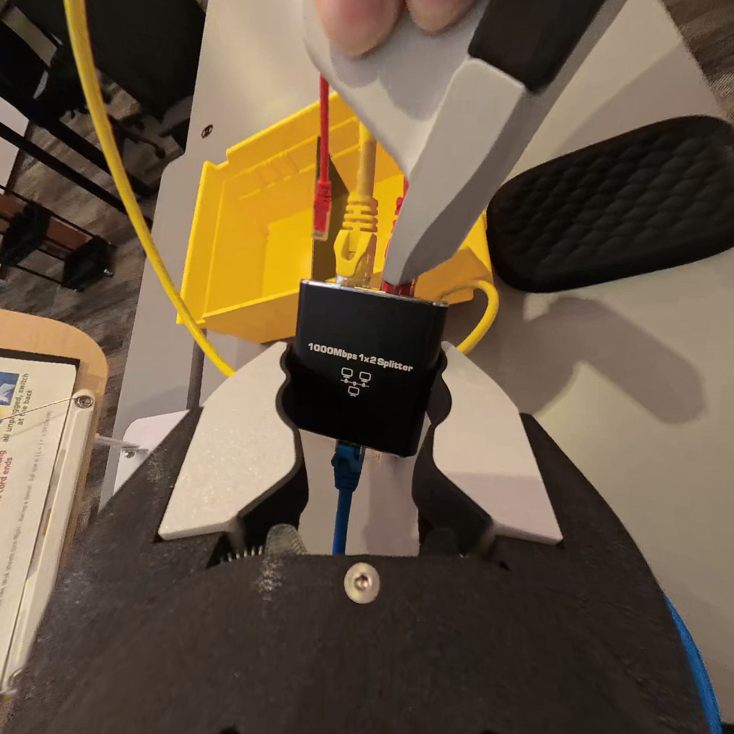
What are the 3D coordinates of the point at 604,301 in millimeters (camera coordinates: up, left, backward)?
(54, -196, -253)

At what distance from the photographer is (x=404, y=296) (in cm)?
10.2

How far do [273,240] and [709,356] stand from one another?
463mm

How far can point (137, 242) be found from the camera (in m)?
2.063

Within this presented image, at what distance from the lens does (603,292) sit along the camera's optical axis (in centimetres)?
25.5

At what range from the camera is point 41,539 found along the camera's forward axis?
238 millimetres

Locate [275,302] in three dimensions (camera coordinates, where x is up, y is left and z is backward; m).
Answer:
(0.056, 0.080, -0.270)

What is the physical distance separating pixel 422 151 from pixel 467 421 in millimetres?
67

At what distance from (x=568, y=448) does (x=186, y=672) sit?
0.876ft

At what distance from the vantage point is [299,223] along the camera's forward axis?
41.9cm

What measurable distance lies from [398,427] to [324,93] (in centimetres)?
13.2

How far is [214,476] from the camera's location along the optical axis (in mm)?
70

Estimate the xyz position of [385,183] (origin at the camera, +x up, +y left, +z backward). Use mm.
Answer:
(225, -22, -377)

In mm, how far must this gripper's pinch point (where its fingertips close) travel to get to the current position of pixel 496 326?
186

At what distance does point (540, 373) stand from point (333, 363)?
8.55 inches

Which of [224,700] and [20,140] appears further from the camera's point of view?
[20,140]

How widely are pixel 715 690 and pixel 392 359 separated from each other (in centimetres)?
28.1

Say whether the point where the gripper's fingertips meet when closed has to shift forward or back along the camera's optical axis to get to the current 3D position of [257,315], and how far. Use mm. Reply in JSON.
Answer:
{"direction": "forward", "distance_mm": 157}

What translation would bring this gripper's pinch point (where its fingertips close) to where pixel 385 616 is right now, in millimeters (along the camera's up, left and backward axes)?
(-46, -4, 98)

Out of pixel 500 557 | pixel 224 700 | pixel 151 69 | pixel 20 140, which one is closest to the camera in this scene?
pixel 224 700

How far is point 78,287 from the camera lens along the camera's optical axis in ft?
7.126

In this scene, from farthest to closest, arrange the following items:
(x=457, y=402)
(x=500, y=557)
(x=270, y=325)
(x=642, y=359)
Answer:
(x=270, y=325) → (x=642, y=359) → (x=457, y=402) → (x=500, y=557)

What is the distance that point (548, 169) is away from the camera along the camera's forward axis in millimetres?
282

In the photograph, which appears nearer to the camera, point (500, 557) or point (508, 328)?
point (500, 557)

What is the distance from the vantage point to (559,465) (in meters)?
0.075

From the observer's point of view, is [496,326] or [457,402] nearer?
[457,402]

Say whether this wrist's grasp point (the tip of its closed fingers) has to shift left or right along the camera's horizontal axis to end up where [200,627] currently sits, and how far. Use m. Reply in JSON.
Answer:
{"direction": "left", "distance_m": 0.023}
